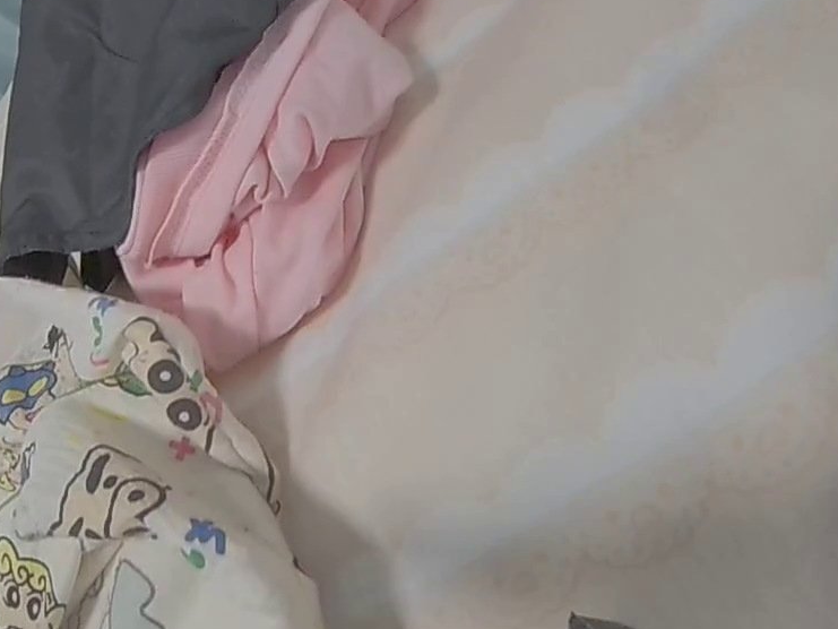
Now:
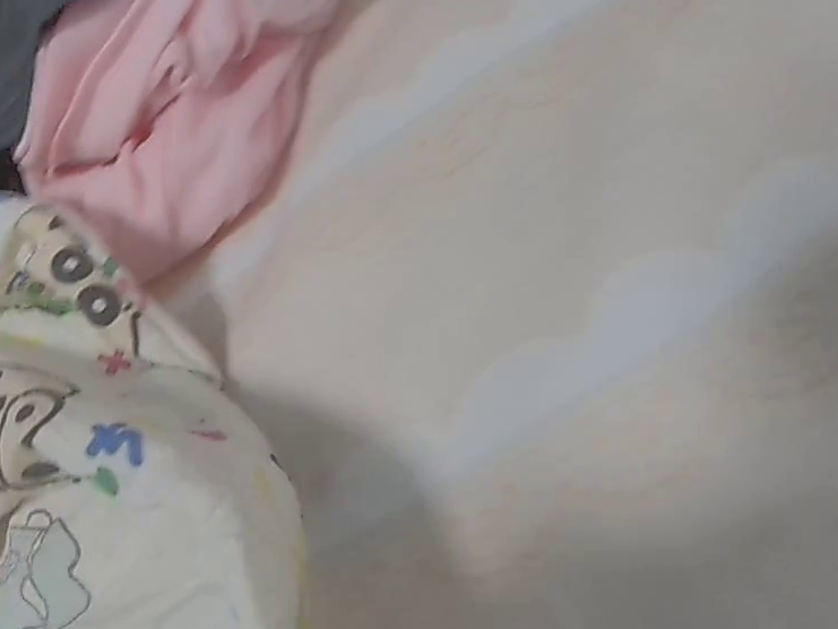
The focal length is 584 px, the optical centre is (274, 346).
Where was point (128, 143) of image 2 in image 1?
[218, 244]
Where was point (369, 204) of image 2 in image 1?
[427, 309]
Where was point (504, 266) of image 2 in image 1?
[538, 373]
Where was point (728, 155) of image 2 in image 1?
[726, 279]
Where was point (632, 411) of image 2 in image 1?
[634, 500]
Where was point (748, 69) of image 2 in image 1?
[750, 194]
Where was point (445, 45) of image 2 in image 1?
[490, 158]
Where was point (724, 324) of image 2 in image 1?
[711, 430]
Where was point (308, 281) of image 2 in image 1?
[377, 374]
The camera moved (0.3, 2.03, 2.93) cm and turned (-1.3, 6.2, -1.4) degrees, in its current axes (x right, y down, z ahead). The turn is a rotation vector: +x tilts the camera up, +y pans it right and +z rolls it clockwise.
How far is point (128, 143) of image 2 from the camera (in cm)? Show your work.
Match in image 1: (218, 244)
Lens distortion: too large to triangulate
Depth by eye ≈ 16.1 cm
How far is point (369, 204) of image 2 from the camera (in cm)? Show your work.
Match in image 1: (427, 309)
Lens distortion: small
Corrected for the turn = (427, 309) rotated by (1.3, -6.2, 1.4) degrees = (362, 300)
Parallax in y = 300 − 204 = 96 px
Pixels from centre = 300 − 346 = -46 px
Depth = (focal length × move down − pixels from centre × move ahead) / parallax = (584 × 2.03 − (-46) × 2.93) / 96 = (1185.52 − (-134.78)) / 96 = 1320.3 / 96 = 13.8 cm
